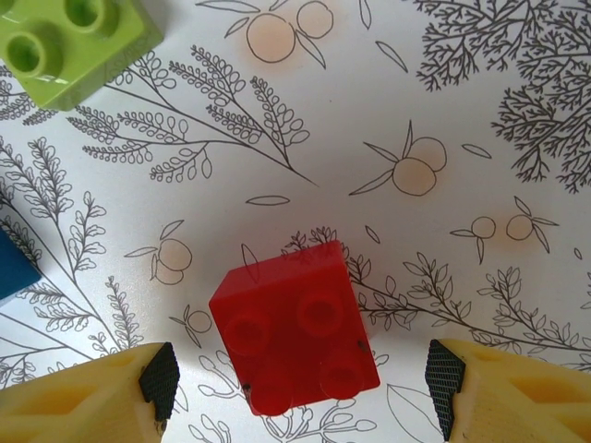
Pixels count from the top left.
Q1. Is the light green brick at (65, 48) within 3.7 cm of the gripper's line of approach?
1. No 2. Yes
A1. 1

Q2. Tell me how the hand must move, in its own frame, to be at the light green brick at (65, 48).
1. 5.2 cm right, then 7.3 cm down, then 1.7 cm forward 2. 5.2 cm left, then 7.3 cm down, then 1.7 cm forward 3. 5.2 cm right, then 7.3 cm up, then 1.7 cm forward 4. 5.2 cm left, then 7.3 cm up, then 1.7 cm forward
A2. 4

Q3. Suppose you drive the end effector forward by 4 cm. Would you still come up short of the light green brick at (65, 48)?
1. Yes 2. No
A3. 2

